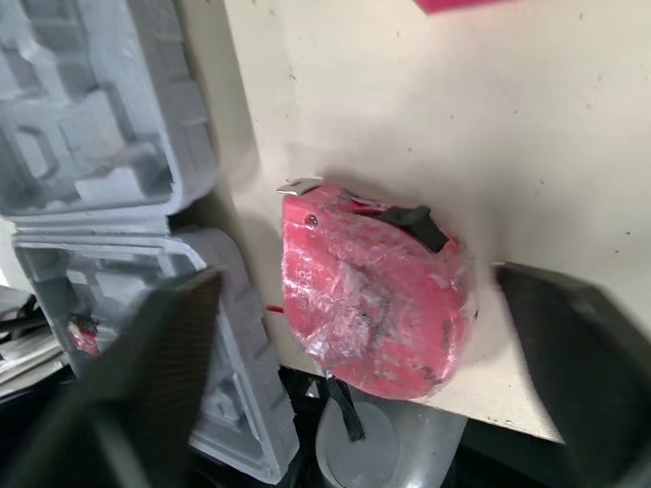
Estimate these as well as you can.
(1) Looking at this photo, what's the depth of the spot at [90, 61] in mm? A rough figure will do.
Solution: About 158 millimeters.
(2) Depth difference? the spot at [186, 188] vs. the red tape measure @ [377, 306]. Give it in mm. A rough figure will do.
Solution: Just about 32 millimeters.
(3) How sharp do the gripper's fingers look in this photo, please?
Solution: Blurry and out of focus
(4) What is the direct line distance between the spot at [186, 188] and the spot at [318, 130] in mm? A rough figure will do.
Solution: I'd say 50 millimeters.
(5) What's the distance from my viewpoint to the spot at [318, 130] in mm? A rough figure will do.
Solution: Its depth is about 118 millimeters.
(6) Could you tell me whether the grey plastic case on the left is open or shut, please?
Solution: The grey plastic case is open.
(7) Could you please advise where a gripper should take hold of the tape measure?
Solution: Across the sides of its casing
